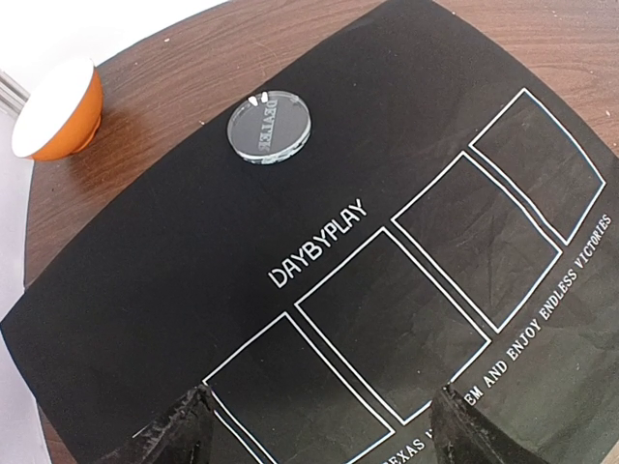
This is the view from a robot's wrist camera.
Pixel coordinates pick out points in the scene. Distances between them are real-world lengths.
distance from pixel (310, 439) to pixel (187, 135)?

about 239 mm

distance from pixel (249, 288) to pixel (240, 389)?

about 62 mm

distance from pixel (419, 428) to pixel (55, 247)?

about 327 mm

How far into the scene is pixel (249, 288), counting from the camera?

about 192 mm

